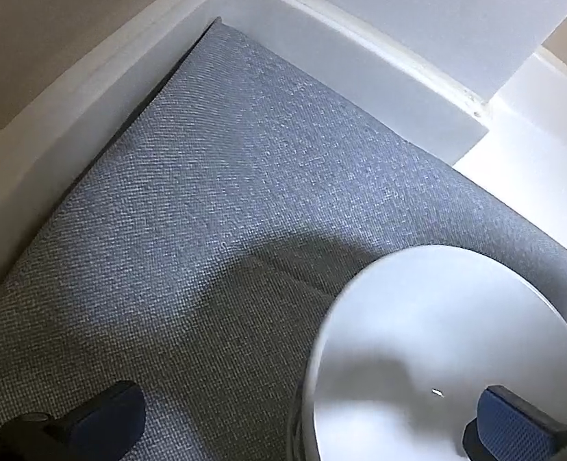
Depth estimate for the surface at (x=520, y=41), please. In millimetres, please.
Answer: 206 millimetres
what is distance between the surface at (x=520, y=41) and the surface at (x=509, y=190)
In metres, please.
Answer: 0.118 metres
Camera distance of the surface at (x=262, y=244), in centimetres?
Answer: 19.4 centimetres
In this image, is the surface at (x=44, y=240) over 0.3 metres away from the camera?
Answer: no
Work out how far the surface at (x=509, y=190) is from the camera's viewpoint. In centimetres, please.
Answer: 30.1 centimetres
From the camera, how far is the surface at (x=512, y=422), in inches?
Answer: 4.5 inches
